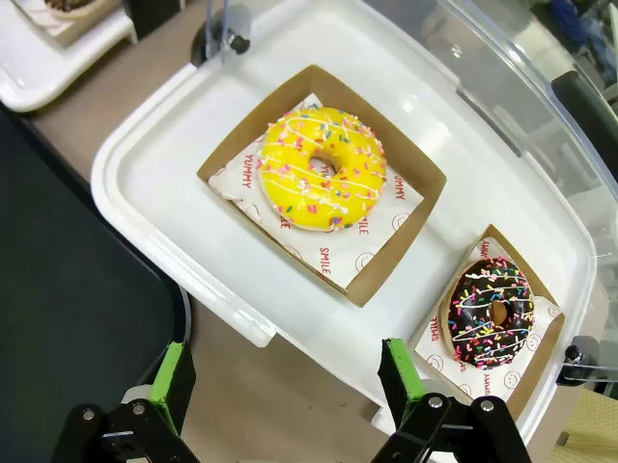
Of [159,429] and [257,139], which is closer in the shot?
[159,429]

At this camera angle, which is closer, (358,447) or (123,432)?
(123,432)

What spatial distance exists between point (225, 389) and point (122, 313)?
0.099 meters

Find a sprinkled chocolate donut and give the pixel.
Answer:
(492, 311)

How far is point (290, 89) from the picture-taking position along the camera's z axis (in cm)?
25.3

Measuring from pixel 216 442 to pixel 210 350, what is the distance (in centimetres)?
7.1

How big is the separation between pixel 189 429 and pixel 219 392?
0.041 meters

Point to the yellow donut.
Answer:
(321, 169)

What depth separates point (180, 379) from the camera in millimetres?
114

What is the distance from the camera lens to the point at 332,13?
298 millimetres

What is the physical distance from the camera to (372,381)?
0.242 m

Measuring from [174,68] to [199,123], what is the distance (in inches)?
2.56

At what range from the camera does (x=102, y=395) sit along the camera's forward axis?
22.8 centimetres

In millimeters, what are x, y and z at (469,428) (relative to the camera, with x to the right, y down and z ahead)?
(47, 53, 82)

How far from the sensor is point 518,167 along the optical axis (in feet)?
0.972

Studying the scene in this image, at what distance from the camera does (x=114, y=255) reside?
25.2 cm

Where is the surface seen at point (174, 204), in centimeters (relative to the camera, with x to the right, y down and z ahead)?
(-9.7, -2.9, 25.1)

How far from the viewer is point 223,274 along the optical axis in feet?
0.805
